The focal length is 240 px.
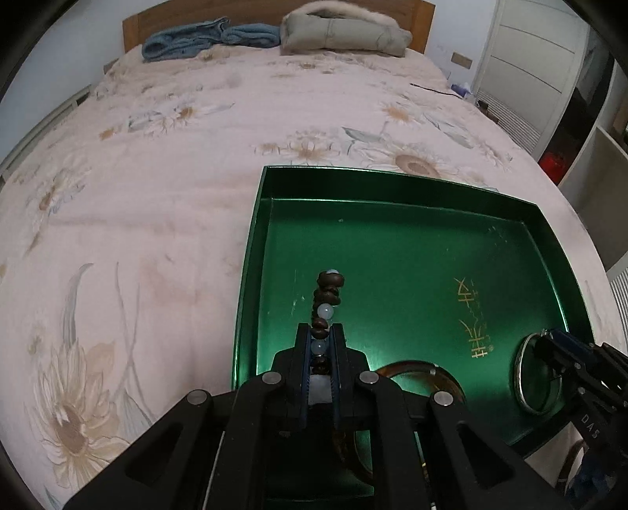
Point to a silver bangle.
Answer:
[518,369]

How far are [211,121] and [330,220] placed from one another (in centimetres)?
25.3

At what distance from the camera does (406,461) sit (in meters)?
0.038

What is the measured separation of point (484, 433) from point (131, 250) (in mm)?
226

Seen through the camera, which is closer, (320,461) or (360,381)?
(360,381)

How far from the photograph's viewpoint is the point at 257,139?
243 mm

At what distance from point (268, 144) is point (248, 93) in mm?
228

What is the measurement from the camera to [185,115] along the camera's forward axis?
29.0 centimetres

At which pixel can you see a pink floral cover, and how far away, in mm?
(157,196), 181 mm

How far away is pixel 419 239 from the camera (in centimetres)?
17.8

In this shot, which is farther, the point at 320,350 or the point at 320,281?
the point at 320,281

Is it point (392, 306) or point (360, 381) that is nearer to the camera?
point (360, 381)

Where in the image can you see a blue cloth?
(203, 37)

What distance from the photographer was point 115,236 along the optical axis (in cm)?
15.3

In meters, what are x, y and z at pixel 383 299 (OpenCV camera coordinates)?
(0.041, 0.020, 0.147)

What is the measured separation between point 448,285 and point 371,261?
61 millimetres

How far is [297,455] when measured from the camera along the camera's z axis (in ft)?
0.303

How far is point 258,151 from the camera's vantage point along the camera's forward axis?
0.745 ft

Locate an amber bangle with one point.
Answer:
(448, 379)

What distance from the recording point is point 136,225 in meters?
0.161

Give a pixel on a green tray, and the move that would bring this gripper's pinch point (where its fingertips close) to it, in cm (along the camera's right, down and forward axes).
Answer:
[393, 184], offset (6.0, -10.2, 5.2)

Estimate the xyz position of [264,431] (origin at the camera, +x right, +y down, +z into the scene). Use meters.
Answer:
(-0.014, 0.043, 0.052)

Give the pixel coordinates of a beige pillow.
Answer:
[341, 32]
